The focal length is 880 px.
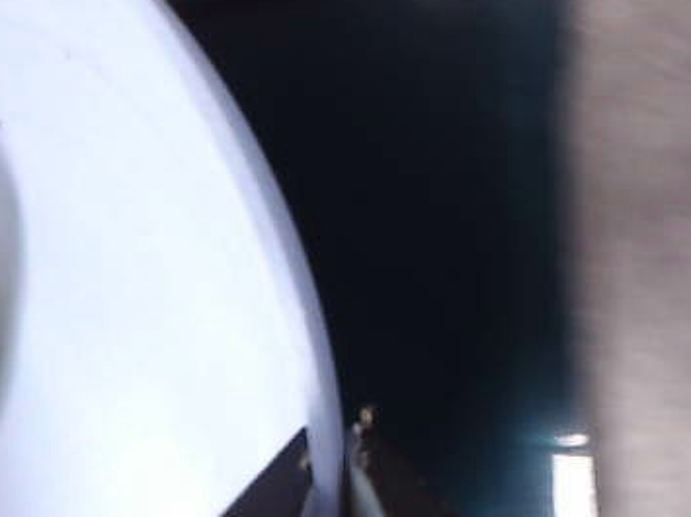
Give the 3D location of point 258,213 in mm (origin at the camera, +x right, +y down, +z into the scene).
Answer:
(-11, -6, 109)

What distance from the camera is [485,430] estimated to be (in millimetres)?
158

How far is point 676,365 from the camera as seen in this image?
5.76 inches

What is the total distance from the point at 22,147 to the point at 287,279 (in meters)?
0.09

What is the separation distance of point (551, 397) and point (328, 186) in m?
0.06

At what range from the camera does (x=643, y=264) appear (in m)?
0.15

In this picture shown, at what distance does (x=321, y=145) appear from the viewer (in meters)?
0.17

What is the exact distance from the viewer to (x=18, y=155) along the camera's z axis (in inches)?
6.81

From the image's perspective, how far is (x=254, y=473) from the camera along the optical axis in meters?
0.15

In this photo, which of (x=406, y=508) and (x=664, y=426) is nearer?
(x=406, y=508)

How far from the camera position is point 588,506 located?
0.15m

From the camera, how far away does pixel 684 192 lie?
0.14m

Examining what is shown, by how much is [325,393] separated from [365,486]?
0.042 ft

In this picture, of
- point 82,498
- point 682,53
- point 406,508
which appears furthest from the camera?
point 82,498

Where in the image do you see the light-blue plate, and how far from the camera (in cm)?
(88, 108), 15.8 cm

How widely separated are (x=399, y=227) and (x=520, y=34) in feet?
0.13

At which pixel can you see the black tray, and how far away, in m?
(438, 166), 0.156 m

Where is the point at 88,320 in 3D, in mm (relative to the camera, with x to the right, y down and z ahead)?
(-51, 12, 175)

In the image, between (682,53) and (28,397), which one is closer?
(682,53)
